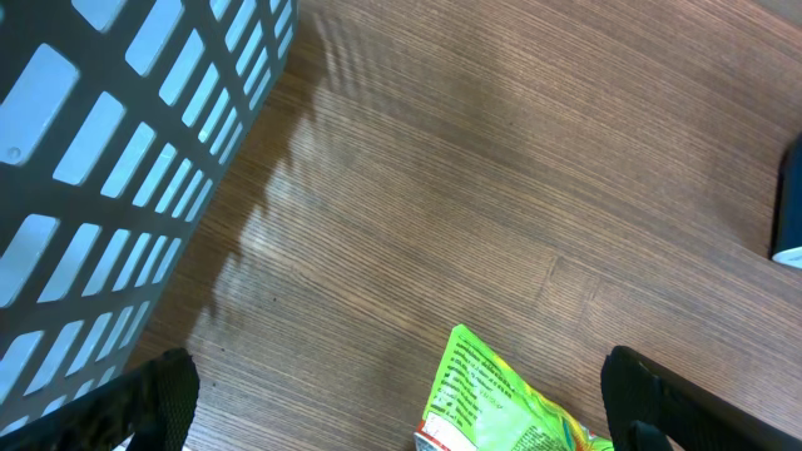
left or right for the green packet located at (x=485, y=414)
right

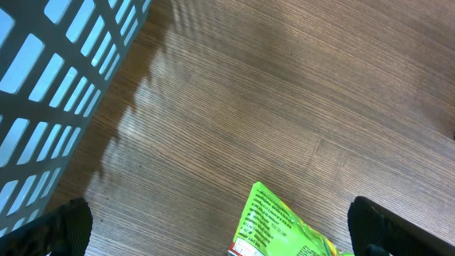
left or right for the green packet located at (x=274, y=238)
right

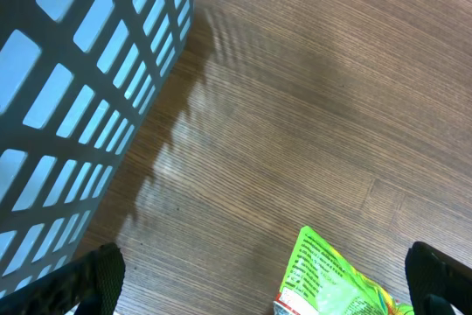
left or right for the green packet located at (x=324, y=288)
right

